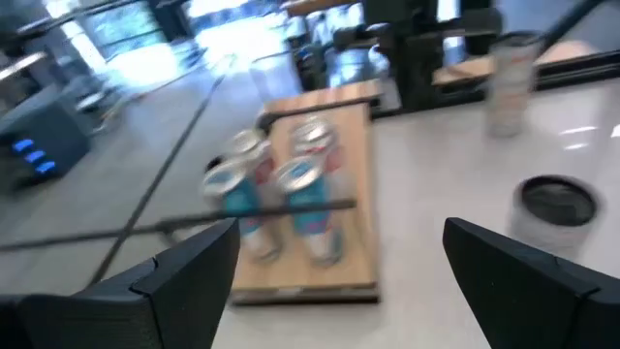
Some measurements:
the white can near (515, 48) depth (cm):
44.6
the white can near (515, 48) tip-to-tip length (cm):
16.1
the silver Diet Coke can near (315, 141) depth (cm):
37.9
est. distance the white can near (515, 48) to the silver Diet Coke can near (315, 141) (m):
0.329
